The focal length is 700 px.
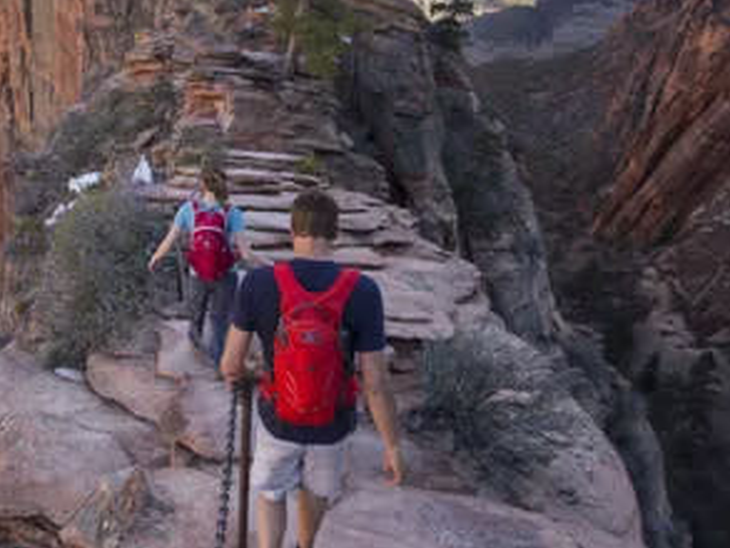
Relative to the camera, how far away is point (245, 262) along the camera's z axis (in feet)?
16.4

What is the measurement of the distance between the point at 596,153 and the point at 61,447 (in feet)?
119

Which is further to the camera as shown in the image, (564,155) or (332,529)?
(564,155)

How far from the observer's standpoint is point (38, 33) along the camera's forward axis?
18327mm

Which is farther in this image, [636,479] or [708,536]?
[708,536]

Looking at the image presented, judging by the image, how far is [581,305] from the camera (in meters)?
28.4

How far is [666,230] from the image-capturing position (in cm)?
2867

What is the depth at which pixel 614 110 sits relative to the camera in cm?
3794

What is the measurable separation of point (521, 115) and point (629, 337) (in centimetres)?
2398

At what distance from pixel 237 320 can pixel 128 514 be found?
4.39 ft

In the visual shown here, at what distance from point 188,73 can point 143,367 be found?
6809 millimetres

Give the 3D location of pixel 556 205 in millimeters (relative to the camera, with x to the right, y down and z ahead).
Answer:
(8558, -3292, 35080)

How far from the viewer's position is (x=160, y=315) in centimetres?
554

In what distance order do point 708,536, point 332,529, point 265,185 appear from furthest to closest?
point 708,536
point 265,185
point 332,529

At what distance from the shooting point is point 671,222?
28592 mm

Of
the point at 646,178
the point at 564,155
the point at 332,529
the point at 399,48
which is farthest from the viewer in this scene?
the point at 564,155

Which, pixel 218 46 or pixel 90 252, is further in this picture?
pixel 218 46

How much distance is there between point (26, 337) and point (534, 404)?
13.3 feet

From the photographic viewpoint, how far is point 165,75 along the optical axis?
1121 centimetres

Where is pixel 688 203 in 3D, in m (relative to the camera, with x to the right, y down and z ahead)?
(11.34, -2.66, 28.18)

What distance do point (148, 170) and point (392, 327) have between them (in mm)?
3552

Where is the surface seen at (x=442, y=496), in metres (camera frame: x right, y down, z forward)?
(0.38, 1.20, 3.99)

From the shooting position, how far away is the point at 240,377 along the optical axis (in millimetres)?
2740
